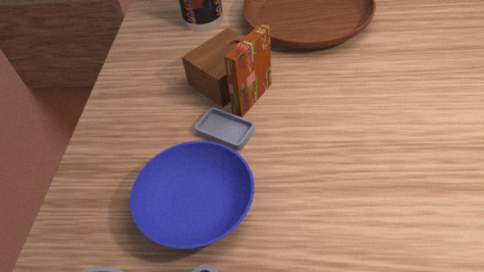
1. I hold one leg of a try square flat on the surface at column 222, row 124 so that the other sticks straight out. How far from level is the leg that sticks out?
Around 90 deg
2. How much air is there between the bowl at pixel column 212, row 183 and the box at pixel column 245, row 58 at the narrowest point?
Around 7.0 cm
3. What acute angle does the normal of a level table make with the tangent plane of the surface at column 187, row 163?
Around 53 deg
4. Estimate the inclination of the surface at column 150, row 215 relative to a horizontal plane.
Around 39 deg
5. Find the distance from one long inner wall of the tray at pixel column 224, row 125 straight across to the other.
Around 3.7 cm
